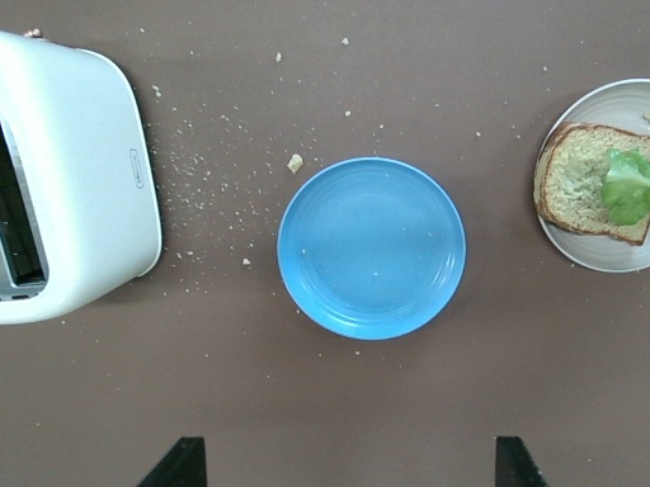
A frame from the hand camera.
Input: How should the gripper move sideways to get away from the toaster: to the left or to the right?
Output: Right.
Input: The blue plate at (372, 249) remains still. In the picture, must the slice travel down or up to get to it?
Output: Down.
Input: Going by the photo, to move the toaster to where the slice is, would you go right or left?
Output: Right.
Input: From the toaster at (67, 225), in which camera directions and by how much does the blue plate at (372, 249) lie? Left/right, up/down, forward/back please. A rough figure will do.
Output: 23 cm to the right / 1 cm down / 16 cm forward.
